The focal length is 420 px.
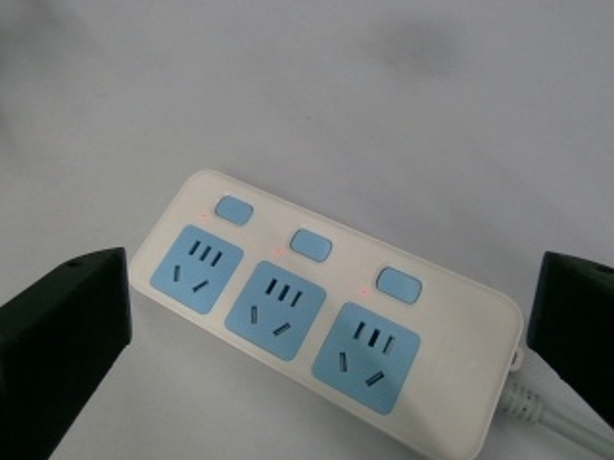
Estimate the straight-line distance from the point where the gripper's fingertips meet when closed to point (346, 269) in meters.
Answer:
0.073

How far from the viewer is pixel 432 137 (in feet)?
0.786

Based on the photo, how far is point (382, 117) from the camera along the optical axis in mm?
249

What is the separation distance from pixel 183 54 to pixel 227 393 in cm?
22.9

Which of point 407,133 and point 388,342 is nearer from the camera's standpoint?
point 388,342

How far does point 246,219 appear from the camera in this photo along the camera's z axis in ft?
0.648

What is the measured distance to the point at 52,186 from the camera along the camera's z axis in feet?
0.834

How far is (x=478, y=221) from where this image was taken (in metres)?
0.216

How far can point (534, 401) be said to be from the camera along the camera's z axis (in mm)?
166

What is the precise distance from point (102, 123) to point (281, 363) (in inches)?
8.10

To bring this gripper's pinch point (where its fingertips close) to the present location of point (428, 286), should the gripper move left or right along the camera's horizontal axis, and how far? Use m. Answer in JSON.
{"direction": "right", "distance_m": 0.048}

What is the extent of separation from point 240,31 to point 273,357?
23.1 cm

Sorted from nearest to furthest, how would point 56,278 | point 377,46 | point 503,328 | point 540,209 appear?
1. point 56,278
2. point 503,328
3. point 540,209
4. point 377,46

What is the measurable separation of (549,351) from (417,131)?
0.175 m

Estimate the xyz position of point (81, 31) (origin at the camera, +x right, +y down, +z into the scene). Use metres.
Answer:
(-0.176, -0.155, 0.314)

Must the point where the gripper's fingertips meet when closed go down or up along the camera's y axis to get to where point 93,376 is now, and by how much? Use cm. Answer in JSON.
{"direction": "down", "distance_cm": 1.9}

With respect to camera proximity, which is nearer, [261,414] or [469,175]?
[261,414]

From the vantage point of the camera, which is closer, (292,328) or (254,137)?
(292,328)

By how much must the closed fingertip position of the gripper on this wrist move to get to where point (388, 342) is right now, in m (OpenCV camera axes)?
(0.030, 0.038, 0.056)

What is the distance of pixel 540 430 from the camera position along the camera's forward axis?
0.569 ft

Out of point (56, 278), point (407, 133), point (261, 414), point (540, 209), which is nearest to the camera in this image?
point (56, 278)

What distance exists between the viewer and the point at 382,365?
0.541 feet

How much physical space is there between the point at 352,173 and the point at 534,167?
0.312ft

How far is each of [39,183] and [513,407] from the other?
285 mm

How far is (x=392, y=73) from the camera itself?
262mm

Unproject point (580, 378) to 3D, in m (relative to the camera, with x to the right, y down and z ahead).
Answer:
(0.052, 0.028, 0.082)

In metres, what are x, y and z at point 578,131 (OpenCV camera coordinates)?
(0.146, -0.053, 0.231)
